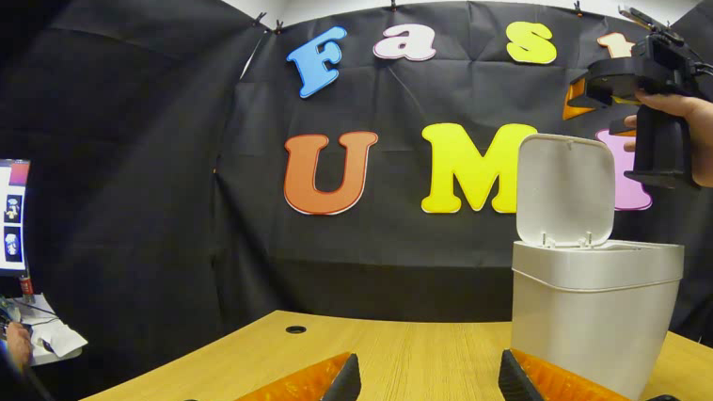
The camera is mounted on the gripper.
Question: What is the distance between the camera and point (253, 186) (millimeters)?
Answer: Approximately 896 millimeters

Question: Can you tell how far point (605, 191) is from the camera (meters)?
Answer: Approximately 0.337 meters

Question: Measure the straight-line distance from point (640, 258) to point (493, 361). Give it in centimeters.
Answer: Approximately 37.1 centimeters

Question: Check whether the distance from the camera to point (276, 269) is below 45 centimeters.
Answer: No

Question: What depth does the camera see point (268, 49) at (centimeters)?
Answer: Approximately 100.5 centimeters

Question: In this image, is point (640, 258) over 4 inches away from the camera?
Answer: Yes

